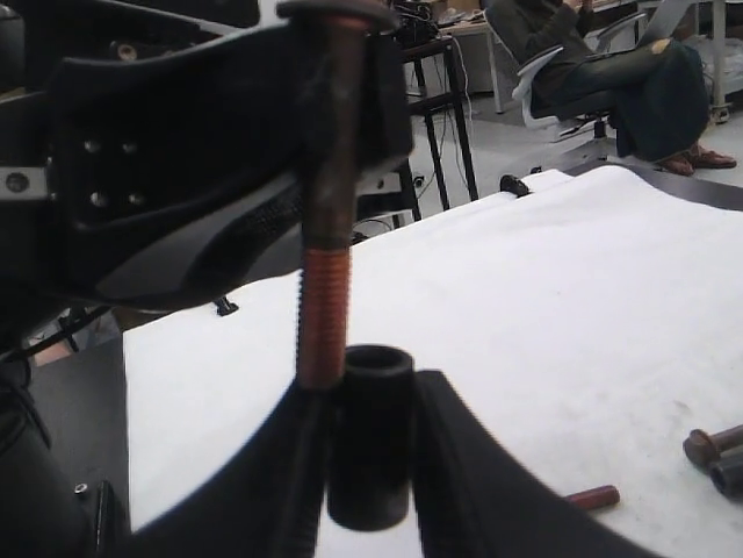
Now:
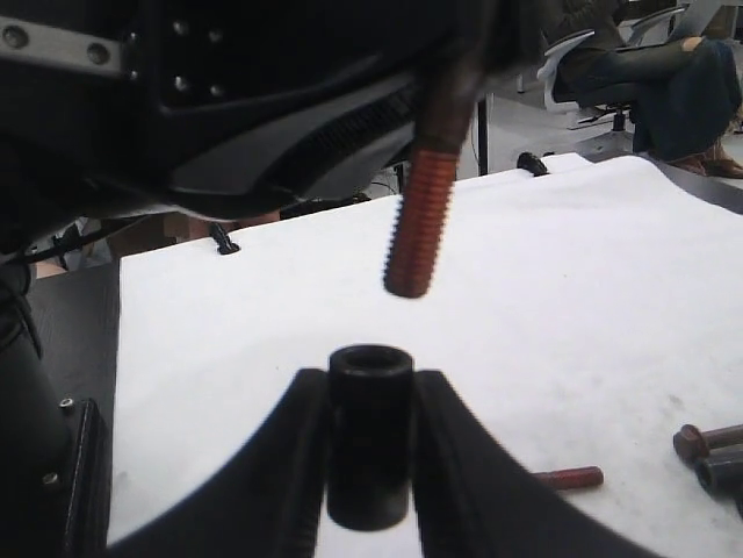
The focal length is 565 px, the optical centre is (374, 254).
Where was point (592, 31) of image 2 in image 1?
[561, 47]
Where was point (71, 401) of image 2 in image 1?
[85, 486]
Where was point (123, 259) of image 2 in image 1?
[125, 334]
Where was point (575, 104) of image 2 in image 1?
[554, 117]
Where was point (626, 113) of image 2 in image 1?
[605, 119]
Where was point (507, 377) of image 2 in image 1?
[514, 404]
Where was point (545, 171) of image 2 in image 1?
[527, 191]
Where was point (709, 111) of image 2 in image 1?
[687, 107]
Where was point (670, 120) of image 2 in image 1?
[650, 121]
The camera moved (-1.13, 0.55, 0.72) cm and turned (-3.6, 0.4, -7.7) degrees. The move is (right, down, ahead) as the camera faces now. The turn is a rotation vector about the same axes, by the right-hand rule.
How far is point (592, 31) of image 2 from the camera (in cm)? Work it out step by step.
In image 1: (561, 47)
Lens distortion: small
With the camera's turn undone = (561, 47) rotated by (3.6, -0.4, 7.7) degrees = (590, 34)
Shift in y = 34 - 31 = 3 px, too small to triangulate
Depth by eye: about 234.9 cm
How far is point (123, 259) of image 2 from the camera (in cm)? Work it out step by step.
In image 1: (125, 334)
Lens distortion: small
With the camera's turn undone = (125, 334) rotated by (3.6, -0.4, 7.7) degrees = (115, 264)
Shift in x = 115 - 123 = -8 px, too small to triangulate
Depth by eye: about 64.0 cm
